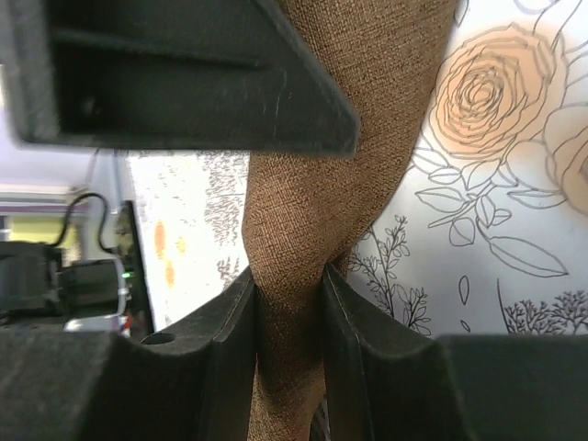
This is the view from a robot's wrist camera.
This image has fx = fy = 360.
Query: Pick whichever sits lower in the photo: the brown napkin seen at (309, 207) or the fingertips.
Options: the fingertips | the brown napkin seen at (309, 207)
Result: the fingertips
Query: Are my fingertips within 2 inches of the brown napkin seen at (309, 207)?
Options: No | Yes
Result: Yes
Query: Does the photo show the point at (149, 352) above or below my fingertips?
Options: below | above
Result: below
